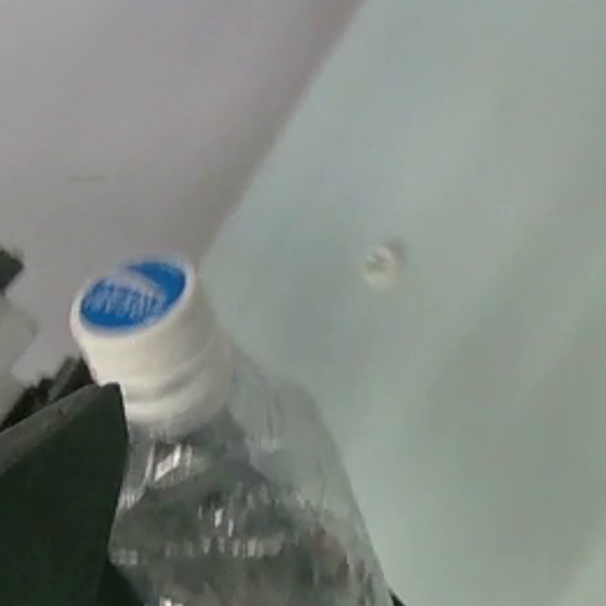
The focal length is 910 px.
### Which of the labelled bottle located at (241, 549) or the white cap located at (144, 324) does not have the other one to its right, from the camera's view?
The labelled bottle.

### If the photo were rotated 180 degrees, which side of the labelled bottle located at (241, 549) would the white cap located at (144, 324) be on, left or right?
Right.

